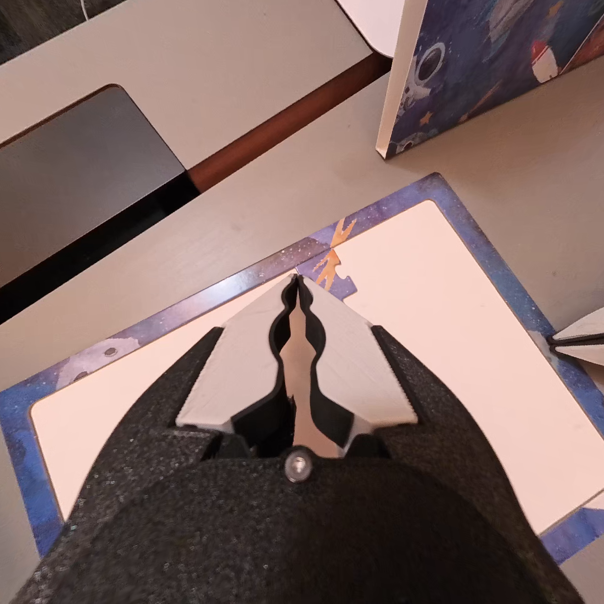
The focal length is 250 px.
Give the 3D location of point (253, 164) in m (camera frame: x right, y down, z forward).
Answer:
(-0.033, -0.094, 0.173)

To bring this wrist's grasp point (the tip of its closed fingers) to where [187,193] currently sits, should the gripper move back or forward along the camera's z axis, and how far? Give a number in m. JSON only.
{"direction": "forward", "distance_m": 0.019}

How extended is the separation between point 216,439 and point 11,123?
0.882 ft

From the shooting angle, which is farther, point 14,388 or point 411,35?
point 14,388

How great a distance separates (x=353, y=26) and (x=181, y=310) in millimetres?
250

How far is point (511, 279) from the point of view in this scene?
0.157 metres

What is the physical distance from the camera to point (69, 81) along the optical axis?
18.5 cm

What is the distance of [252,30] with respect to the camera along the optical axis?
0.640 ft

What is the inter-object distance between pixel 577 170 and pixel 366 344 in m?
0.212

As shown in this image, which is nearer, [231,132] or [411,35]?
[411,35]

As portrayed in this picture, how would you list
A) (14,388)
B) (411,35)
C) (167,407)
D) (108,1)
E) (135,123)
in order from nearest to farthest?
(167,407) < (411,35) < (14,388) < (135,123) < (108,1)

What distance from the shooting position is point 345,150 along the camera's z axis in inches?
6.90

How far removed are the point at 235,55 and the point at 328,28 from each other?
0.247 ft

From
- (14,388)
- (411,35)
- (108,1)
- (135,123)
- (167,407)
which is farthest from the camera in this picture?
(108,1)

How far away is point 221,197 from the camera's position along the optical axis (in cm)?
16.8

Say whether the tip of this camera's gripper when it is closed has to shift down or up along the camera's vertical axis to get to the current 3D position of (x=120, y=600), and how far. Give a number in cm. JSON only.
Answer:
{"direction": "down", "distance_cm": 5.8}

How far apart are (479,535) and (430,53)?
18.0 cm

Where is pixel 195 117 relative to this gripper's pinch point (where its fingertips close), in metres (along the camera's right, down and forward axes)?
(-0.076, -0.117, 0.027)

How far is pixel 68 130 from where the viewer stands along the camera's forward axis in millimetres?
177

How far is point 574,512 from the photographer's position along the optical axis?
0.132 meters

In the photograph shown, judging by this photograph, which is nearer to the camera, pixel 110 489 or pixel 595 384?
pixel 110 489

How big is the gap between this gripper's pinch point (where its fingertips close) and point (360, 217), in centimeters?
5.8

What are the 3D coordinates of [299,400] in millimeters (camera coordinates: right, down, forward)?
(-2, 56, 144)

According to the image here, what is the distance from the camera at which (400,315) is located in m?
0.153

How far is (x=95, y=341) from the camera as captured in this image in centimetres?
15.0

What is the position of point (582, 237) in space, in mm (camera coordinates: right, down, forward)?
(180, -42, 163)

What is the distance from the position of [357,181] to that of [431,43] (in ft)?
0.229
